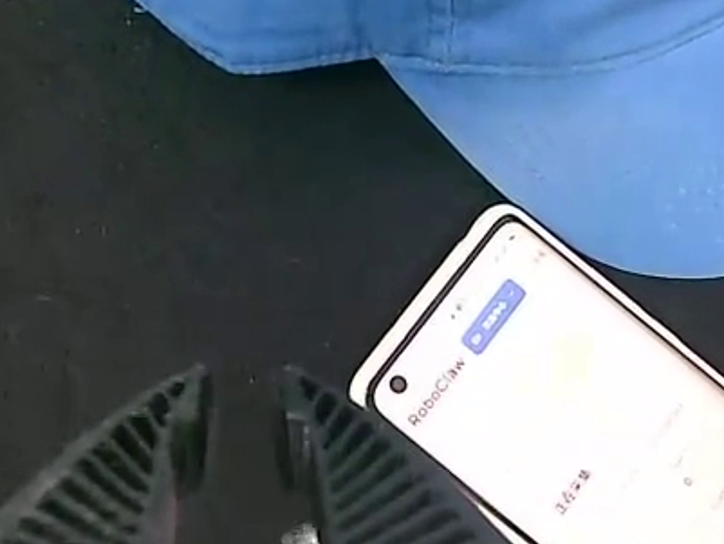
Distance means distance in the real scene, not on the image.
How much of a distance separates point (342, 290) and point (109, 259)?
2.67 inches

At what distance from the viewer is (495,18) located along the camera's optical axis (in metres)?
0.210

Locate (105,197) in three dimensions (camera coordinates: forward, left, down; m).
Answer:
(0.232, 0.074, -0.021)

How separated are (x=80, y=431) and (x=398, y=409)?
8.9 cm

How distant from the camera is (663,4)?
0.210 metres

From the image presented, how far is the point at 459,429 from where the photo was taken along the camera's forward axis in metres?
0.233

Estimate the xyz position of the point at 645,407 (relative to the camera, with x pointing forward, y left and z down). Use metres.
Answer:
(0.243, -0.081, 0.039)

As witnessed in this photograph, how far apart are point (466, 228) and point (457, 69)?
0.155 feet

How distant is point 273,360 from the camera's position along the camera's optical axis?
233 millimetres

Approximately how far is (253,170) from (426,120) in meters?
0.055

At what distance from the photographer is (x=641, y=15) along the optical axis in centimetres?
21.1

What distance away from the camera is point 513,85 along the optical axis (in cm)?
23.8

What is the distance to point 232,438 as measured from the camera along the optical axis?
22.7 cm

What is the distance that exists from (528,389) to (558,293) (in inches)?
1.17

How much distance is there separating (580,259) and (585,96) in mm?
47

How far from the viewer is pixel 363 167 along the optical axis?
0.807 ft

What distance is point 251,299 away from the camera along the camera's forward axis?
23.4cm

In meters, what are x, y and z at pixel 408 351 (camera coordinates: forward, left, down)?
(0.235, -0.013, 0.023)
